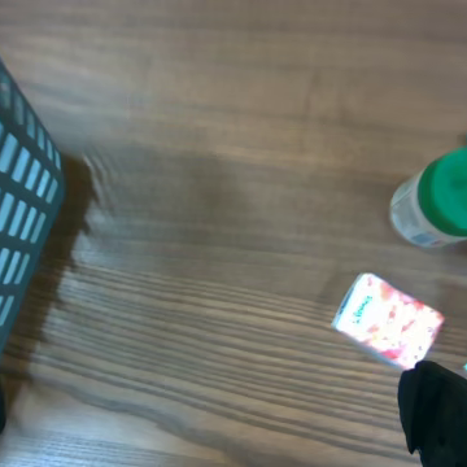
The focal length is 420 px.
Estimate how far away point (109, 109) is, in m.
0.43
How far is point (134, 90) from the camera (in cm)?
43.0
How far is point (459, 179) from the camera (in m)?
0.31
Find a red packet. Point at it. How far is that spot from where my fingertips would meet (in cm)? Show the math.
Where the fingertips would meet: at (203, 383), depth ≈ 9.5 cm
Red packet: at (385, 319), depth ≈ 35.0 cm
Forward = object depth − fingertip depth = 35.0 − 9.5 = 25.5 cm
Right of the fingertips ≈ 15.0 cm
Down from the fingertips ≈ 3.8 cm
Distance = √(forward² + right² + down²) = √(25.5² + 15.0² + 3.8²) = 29.8 cm
